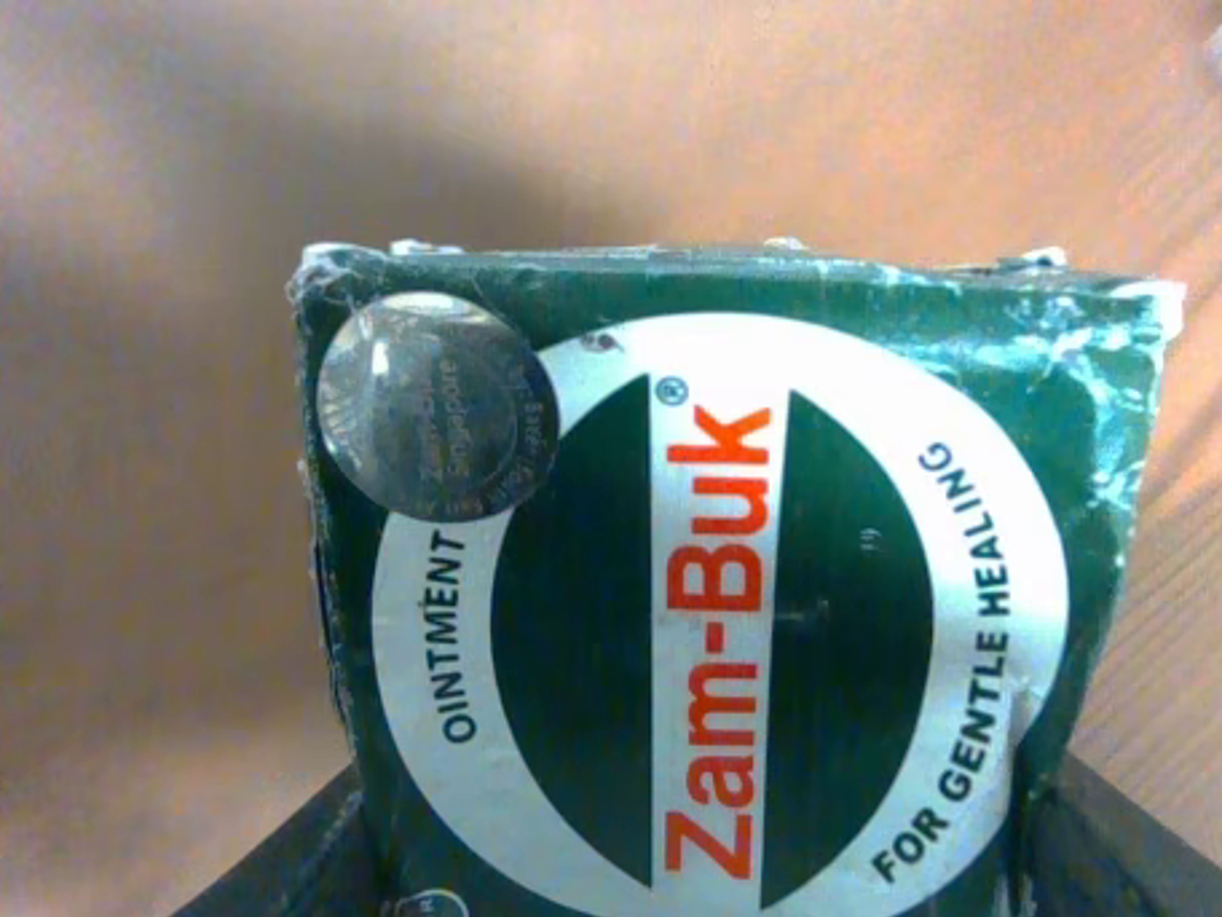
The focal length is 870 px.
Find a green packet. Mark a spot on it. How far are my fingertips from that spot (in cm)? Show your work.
Where the fingertips would meet: at (679, 798), depth ≈ 9.5 cm
Green packet: at (722, 483), depth ≈ 6.9 cm
Forward = object depth − fingertip depth = 6.9 − 9.5 = -2.6 cm
Right of the fingertips ≈ 0.3 cm
Down from the fingertips ≈ -3.4 cm
Total distance = √(forward² + right² + down²) = √((-2.6)² + 0.3² + (-3.4)²) = 4.3 cm
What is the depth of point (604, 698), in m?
0.073
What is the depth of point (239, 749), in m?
0.156
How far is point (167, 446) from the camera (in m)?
0.167
